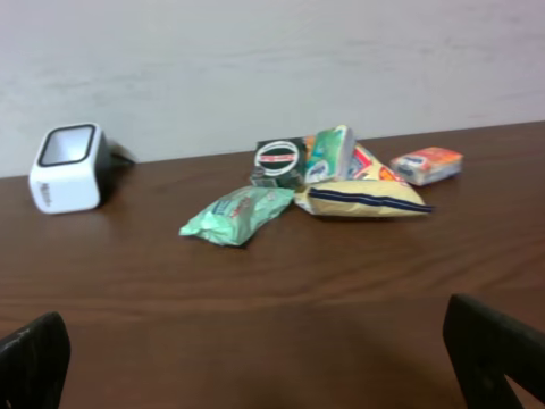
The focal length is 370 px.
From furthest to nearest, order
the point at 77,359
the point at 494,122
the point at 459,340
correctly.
1. the point at 494,122
2. the point at 77,359
3. the point at 459,340

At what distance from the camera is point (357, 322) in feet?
0.995

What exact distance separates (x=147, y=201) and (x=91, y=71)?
0.221m

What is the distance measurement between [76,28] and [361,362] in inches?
21.61

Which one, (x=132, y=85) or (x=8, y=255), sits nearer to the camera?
(x=8, y=255)

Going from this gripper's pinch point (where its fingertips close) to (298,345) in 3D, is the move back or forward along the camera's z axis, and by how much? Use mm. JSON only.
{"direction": "forward", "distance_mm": 193}

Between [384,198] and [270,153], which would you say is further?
[270,153]

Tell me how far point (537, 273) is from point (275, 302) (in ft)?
0.757

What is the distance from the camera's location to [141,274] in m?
0.369

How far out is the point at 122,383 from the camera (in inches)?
10.53

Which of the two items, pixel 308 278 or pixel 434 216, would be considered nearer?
pixel 308 278

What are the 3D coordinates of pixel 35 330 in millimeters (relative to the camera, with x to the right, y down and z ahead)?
(-52, 28, 77)

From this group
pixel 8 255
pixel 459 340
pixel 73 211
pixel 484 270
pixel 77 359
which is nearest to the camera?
pixel 459 340

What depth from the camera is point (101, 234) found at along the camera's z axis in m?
0.438

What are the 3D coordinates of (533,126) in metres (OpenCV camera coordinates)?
(0.411, -0.123, 0.609)

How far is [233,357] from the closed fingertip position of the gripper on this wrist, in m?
0.206

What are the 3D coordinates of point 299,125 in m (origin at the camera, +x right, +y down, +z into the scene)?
(0.042, -0.127, 0.599)

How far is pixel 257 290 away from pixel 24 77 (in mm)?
490

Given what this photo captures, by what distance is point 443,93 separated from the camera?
58.8cm

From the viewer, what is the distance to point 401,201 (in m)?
0.385

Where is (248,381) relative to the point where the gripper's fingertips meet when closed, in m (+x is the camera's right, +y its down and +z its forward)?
(-0.011, 0.093, 0.170)

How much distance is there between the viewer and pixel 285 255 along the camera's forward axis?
38.1 cm

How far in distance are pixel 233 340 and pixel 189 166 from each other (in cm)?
35.1

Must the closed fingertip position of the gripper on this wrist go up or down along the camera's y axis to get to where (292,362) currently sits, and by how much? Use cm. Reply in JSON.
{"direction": "down", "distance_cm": 8.3}

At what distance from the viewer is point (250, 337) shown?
296mm

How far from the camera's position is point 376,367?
0.268 meters

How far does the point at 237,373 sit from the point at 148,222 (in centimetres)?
24.7
